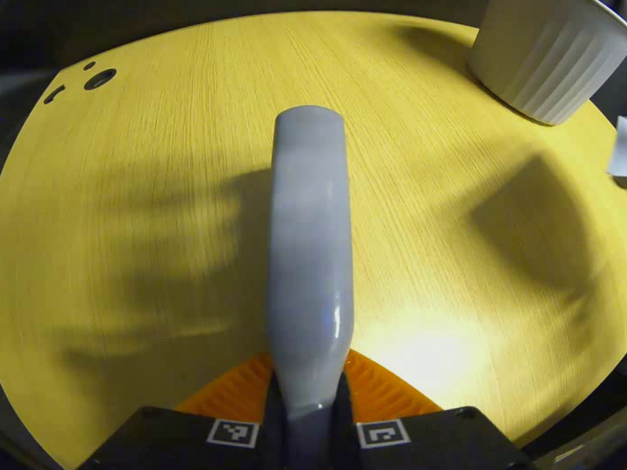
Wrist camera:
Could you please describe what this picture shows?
A gripper holds a smooth, elongated object above a wood-grain surface with a curved edge, with a ribbed container near the top right corner.
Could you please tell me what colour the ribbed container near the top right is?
The ribbed container is white or light grey.
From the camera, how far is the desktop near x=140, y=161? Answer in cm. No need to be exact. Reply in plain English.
I'd estimate 20 cm.
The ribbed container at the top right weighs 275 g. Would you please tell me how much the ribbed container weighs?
The ribbed container weighs 275 g.
